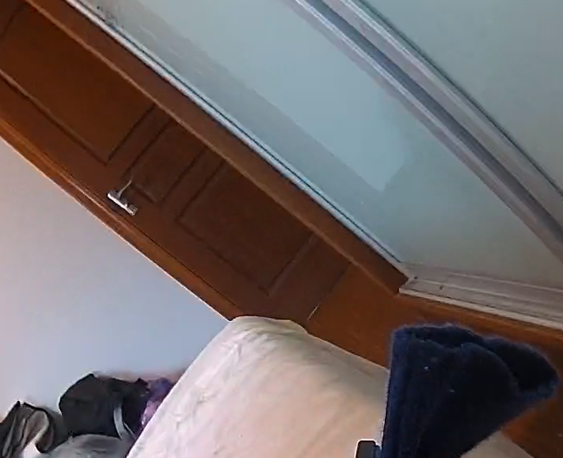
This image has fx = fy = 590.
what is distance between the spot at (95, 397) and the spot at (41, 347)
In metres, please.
0.37 meters
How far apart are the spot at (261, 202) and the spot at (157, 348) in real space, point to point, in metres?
0.74 meters
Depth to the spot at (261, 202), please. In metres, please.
2.46 meters
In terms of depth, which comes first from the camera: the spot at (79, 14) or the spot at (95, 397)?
The spot at (79, 14)
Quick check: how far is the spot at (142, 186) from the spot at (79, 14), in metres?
1.14 meters
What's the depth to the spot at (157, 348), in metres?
2.39 meters
